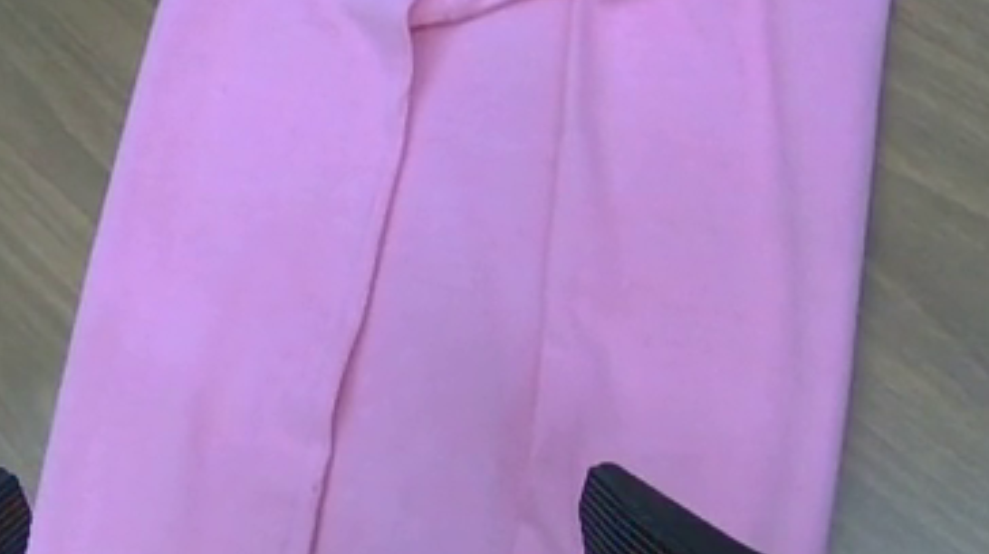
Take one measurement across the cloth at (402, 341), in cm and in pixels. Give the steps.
Actual span ≈ 24.4 cm
Opposite edges: (89, 269), (839, 442)
Span in the image = √((839 - 89)² + (442 - 269)²) = 770 px
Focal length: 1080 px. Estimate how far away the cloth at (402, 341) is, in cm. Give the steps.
Depth = focal length · actual span / span in the image = 1080 · 24.4 / 770 = 34.2 cm
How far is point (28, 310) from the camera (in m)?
0.383
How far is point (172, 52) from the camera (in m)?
0.382
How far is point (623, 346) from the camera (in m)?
0.313
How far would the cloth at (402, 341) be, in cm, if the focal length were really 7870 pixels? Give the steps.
Depth = focal length · actual span / span in the image = 7870 · 24.4 / 770 = 249.4 cm
